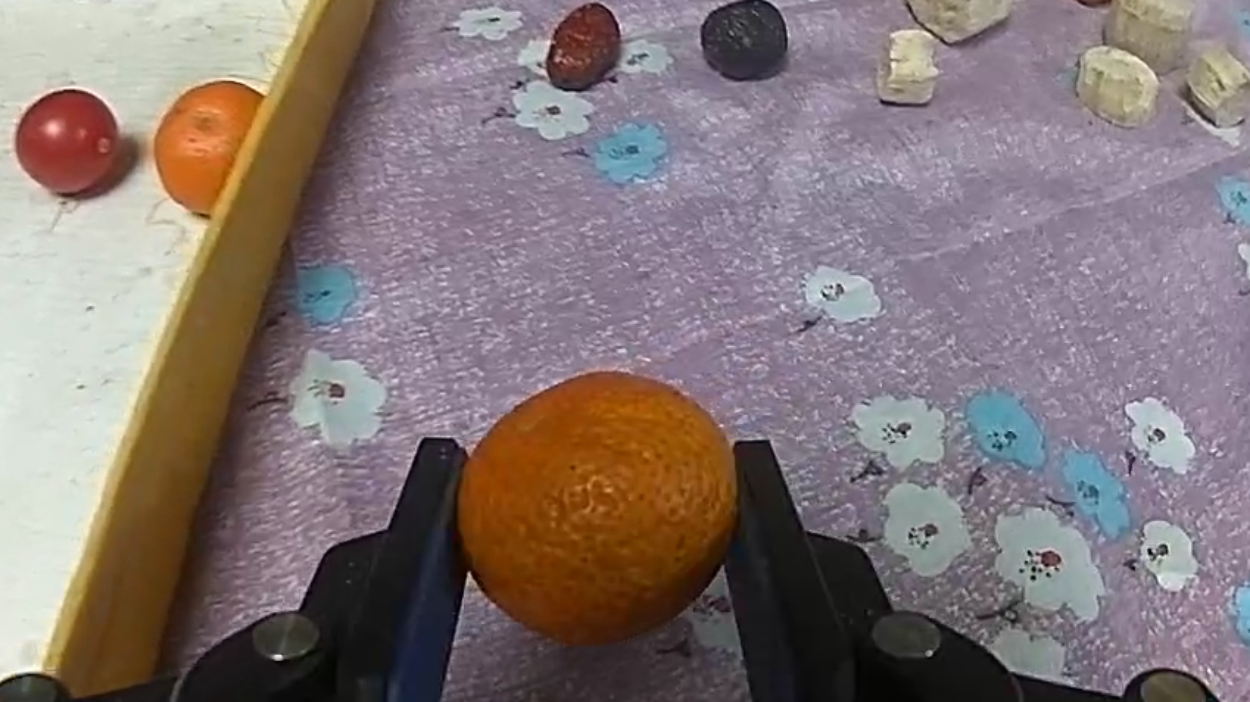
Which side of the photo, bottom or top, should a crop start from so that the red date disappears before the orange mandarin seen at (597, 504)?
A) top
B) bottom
A) top
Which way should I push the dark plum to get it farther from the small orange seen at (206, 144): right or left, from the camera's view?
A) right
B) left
A) right
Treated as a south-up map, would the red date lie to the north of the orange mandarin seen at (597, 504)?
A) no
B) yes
A) no
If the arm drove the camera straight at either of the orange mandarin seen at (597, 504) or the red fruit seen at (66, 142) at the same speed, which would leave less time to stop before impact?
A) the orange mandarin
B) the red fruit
A) the orange mandarin
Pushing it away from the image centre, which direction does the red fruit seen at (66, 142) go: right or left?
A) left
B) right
A) left
